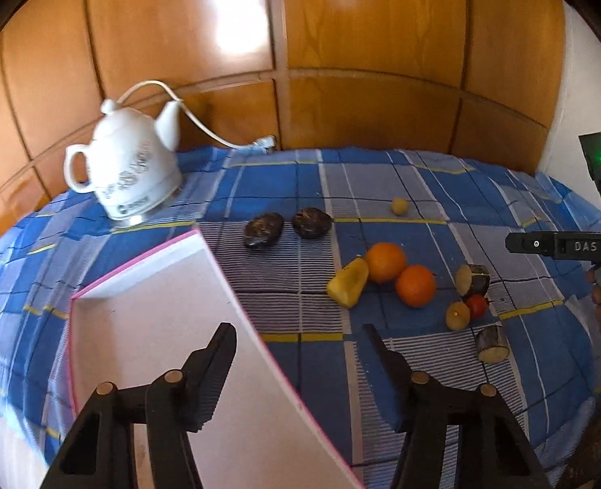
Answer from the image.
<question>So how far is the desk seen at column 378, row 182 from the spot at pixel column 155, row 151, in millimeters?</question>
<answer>339 millimeters</answer>
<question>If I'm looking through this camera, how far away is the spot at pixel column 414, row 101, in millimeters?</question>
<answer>402 millimeters</answer>
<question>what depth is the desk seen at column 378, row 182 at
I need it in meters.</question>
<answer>0.369 meters</answer>
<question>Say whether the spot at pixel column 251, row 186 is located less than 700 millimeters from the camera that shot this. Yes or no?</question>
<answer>Yes</answer>
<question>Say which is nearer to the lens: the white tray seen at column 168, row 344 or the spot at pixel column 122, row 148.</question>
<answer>The white tray seen at column 168, row 344</answer>
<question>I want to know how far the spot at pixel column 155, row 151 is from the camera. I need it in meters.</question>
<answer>0.295 meters</answer>
